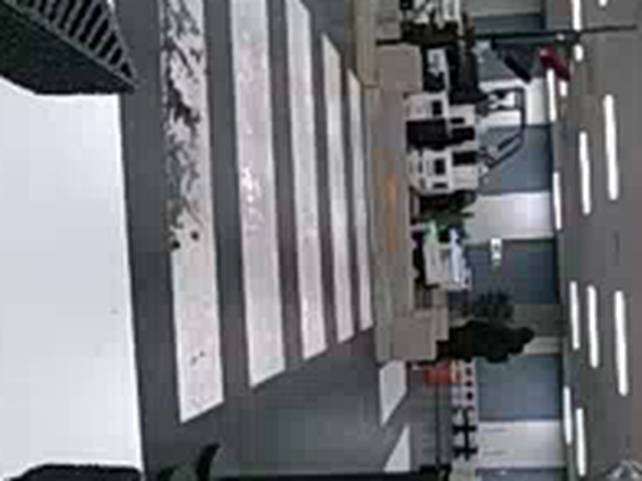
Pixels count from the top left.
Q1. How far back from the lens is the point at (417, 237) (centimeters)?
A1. 944.8 cm

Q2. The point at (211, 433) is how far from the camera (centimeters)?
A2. 283.8 cm

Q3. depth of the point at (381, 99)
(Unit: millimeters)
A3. 7456 mm

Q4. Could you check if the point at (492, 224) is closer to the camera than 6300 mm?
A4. No

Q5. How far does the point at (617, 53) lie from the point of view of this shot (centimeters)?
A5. 779.2 cm

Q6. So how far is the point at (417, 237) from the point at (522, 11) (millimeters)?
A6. 4749 mm

